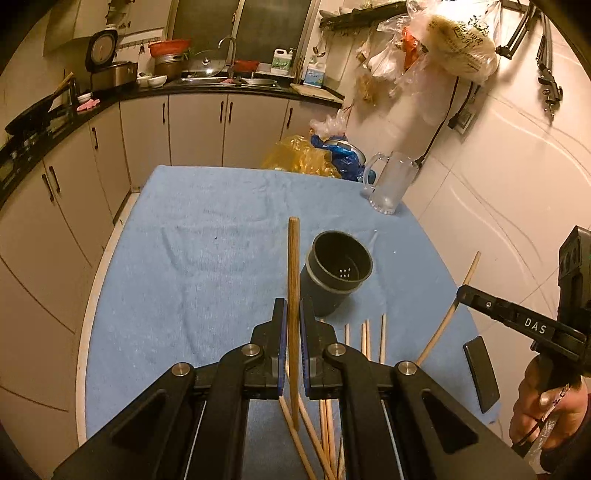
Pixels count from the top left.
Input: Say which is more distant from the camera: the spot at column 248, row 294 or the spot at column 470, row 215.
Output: The spot at column 470, row 215, I'd say.
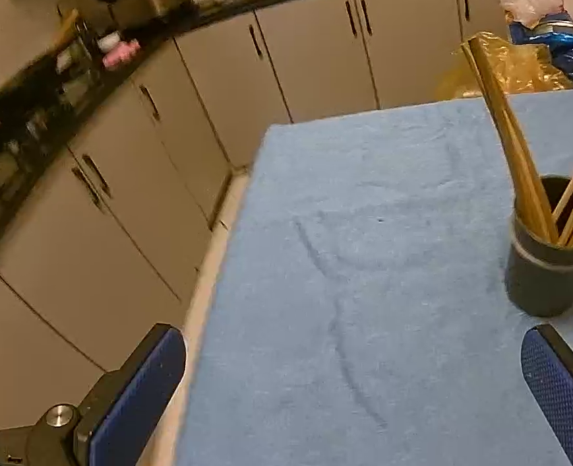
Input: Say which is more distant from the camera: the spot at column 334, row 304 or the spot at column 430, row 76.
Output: The spot at column 430, row 76, I'd say.
